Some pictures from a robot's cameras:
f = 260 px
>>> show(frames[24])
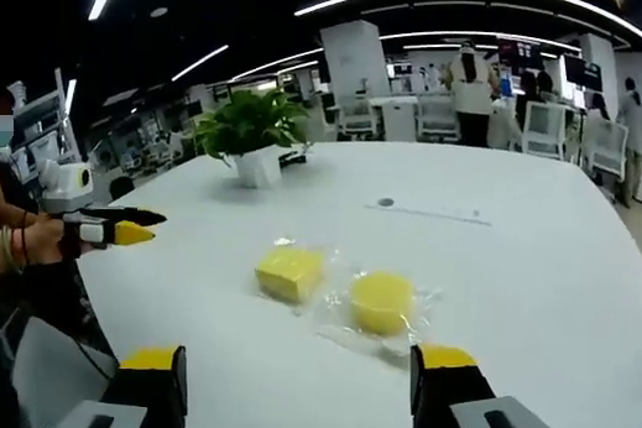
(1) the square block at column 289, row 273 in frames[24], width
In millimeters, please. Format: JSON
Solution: {"answer_mm": 101}
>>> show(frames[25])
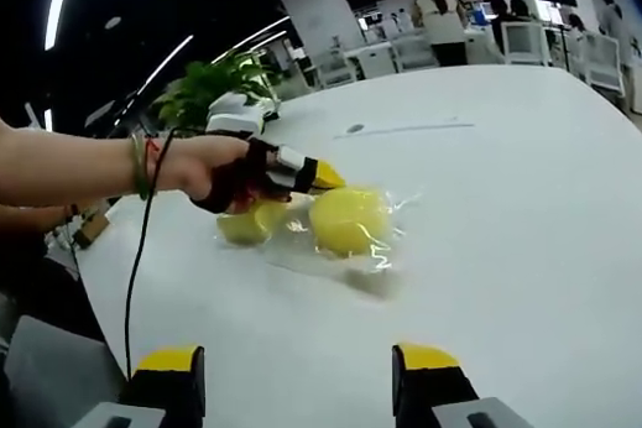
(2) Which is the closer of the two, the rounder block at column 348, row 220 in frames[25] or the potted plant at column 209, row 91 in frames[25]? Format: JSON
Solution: {"answer": "rounder block"}
